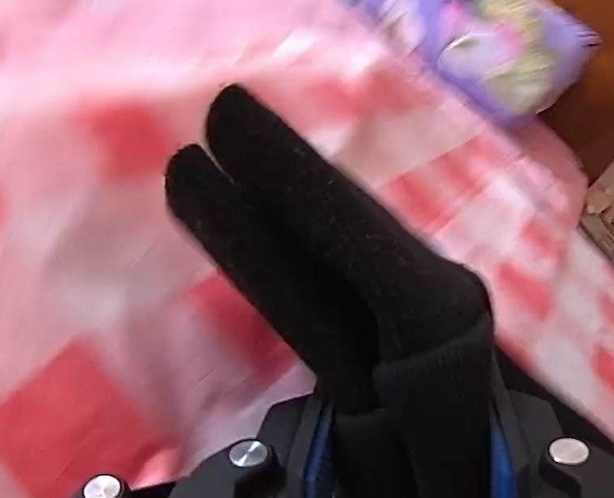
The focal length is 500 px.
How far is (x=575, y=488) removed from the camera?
0.064 meters

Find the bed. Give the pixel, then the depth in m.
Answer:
(14,112), 0.207 m

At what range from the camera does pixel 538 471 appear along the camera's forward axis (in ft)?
0.236

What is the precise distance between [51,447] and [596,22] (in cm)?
181.0

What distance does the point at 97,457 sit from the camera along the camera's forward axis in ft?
0.465

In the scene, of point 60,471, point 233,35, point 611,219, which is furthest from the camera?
point 611,219

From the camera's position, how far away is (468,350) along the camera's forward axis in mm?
87

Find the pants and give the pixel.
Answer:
(335, 257)

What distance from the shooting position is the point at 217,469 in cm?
7.9

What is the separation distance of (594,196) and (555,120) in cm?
33.3

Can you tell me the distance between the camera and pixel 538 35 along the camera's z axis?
1055mm

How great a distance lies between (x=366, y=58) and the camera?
537 millimetres

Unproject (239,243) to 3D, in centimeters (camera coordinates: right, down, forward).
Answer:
(-1.4, -0.1, 10.3)

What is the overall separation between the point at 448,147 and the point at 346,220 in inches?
18.25

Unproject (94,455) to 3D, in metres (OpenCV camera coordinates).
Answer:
(-0.072, 0.066, 0.141)

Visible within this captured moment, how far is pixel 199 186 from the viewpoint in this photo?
10.4 centimetres

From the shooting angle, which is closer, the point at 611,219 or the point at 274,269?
the point at 274,269

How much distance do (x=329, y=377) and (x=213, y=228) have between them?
0.039m

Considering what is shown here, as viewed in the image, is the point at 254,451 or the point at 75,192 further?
the point at 75,192
